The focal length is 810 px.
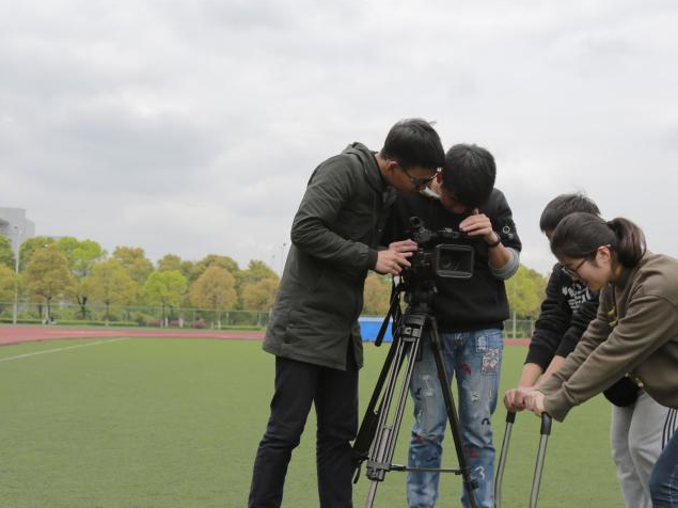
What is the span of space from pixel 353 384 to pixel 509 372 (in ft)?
48.1

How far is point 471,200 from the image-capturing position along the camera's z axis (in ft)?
11.1

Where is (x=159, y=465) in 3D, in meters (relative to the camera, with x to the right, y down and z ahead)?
(-1.35, 1.61, 6.25)

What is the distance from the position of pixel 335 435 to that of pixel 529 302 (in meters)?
71.8

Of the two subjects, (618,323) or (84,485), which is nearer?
(618,323)

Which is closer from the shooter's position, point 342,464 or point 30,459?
point 342,464

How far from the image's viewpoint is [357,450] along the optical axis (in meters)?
3.42

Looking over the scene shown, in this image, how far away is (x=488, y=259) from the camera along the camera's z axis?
3566 mm

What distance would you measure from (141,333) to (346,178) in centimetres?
4396

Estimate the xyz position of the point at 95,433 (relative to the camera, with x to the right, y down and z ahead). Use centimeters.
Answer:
(-227, 169, 779)

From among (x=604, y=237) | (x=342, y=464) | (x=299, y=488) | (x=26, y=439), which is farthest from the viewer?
(x=26, y=439)

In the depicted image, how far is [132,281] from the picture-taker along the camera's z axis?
233ft

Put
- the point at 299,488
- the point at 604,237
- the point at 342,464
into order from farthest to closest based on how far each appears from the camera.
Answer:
the point at 299,488 → the point at 342,464 → the point at 604,237

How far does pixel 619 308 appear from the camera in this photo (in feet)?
10.1

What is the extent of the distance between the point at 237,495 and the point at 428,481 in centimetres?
200

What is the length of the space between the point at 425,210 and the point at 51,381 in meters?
11.0

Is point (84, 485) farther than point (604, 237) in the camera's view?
Yes

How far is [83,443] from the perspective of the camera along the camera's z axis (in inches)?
284

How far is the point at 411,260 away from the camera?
10.6ft

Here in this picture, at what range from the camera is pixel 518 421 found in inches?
365

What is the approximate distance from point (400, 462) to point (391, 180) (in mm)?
4272

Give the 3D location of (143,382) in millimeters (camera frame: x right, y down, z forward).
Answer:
(-3155, 2100, 13473)

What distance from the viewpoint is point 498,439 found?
25.1 feet
